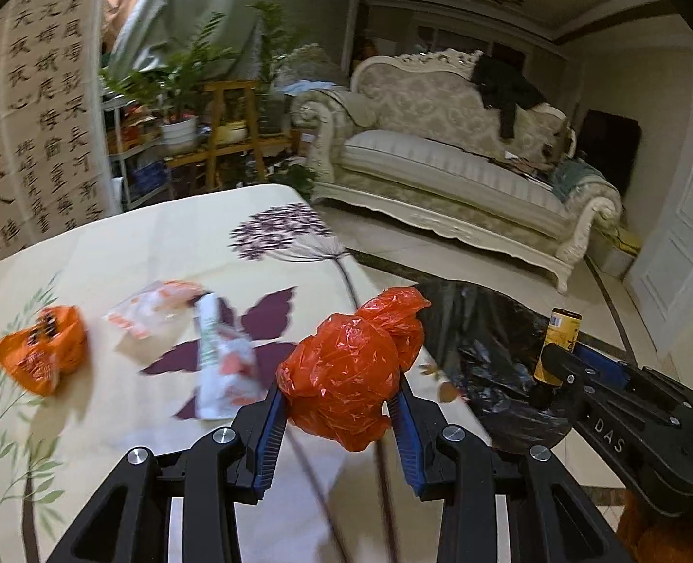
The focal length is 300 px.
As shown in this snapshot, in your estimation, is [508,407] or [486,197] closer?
[508,407]

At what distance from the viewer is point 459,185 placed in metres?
1.34

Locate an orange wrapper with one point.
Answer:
(42, 350)

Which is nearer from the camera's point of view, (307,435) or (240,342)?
(307,435)

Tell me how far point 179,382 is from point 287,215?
0.733 ft

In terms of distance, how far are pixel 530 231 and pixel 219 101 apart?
61.19 inches

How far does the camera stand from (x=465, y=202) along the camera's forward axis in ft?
4.58

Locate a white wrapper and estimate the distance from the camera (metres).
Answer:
(224, 362), 0.158 metres

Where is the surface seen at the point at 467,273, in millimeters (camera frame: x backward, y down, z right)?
(-1420, -46, 609)

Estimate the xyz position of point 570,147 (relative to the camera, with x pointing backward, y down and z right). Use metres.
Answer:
(-1.412, -0.923, 1.481)

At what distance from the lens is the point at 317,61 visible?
2919mm

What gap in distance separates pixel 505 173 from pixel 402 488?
62.22 inches

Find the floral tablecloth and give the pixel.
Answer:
(115,250)

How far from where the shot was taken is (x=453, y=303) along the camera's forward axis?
1.339ft

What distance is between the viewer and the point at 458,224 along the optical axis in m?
1.48

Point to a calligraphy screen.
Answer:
(17, 138)

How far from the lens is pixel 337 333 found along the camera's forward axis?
0.10 metres

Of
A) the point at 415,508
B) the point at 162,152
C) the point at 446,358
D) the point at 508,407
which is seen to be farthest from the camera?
the point at 162,152

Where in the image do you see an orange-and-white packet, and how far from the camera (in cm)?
(149, 311), 17.7 cm

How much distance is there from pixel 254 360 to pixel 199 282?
0.10 metres

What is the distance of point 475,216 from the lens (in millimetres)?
1423

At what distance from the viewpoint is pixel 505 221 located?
54.14 inches

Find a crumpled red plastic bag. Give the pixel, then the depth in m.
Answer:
(348,367), 0.096 m
